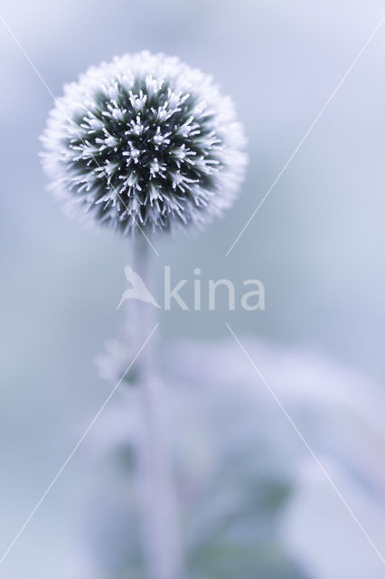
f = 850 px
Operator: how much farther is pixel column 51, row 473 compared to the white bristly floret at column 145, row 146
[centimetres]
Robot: ~8.0 cm
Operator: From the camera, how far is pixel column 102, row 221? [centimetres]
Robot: ~17.5 cm
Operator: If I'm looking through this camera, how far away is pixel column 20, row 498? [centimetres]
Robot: ~23.9 cm
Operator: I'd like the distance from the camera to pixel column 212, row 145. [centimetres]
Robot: ~17.6 cm
